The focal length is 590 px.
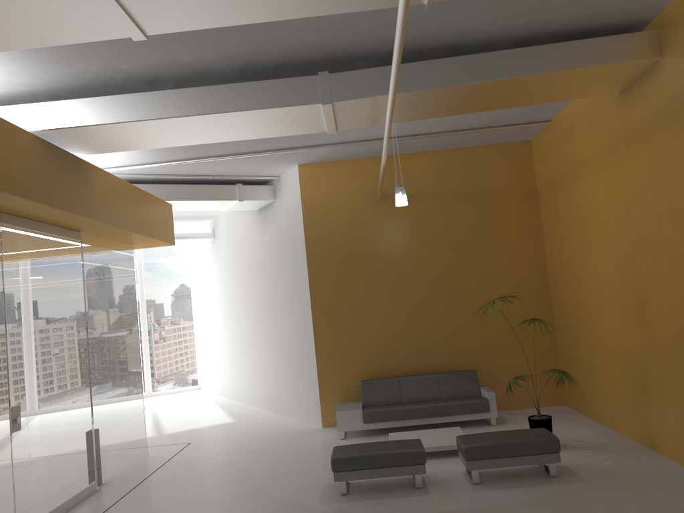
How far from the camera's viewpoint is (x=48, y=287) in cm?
680

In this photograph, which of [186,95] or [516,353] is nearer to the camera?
[186,95]

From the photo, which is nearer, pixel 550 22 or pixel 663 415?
pixel 550 22

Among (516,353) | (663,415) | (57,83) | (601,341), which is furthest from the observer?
(516,353)

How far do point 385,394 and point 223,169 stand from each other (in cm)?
462

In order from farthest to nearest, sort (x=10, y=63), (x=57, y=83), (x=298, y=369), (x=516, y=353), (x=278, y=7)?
(x=298, y=369)
(x=516, y=353)
(x=57, y=83)
(x=10, y=63)
(x=278, y=7)

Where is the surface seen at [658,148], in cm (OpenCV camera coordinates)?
(321, -109, 601)

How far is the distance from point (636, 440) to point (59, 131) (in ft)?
24.4

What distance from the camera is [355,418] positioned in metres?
8.90

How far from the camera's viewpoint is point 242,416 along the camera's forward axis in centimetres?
1180

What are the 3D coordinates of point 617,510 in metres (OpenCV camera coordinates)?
(2.40, 2.21, 5.15)

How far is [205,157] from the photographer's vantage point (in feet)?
30.3

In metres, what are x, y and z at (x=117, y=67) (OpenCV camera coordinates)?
(-2.17, -1.83, 5.74)

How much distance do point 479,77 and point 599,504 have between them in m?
4.15

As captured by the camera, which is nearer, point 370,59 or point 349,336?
point 370,59

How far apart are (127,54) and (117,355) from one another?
15.0ft

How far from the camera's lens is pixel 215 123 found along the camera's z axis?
20.3 ft

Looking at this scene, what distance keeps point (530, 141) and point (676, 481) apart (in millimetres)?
6073

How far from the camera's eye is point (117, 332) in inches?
335

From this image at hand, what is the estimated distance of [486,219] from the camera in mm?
10090

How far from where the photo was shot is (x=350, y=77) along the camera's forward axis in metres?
5.88

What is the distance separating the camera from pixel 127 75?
19.4 feet

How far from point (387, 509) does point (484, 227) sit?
5.62 m
